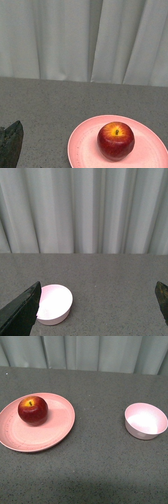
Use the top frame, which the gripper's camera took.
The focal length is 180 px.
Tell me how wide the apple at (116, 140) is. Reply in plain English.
Close to 7.9 centimetres.
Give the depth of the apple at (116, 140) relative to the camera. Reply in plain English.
Approximately 36.6 centimetres.
